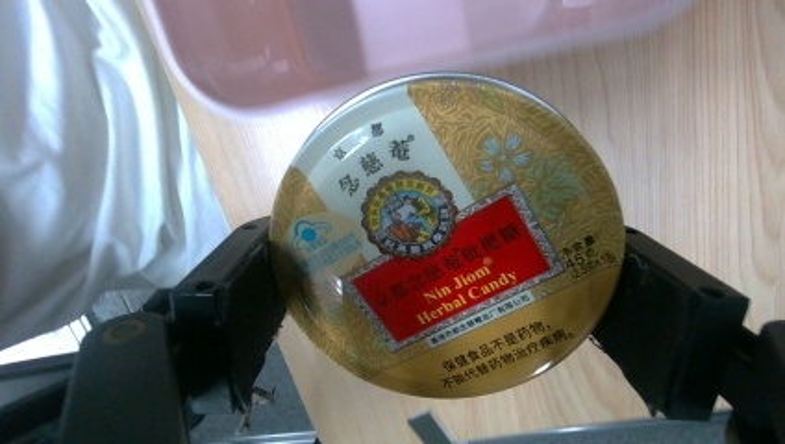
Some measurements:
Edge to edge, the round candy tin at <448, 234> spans 3 in.
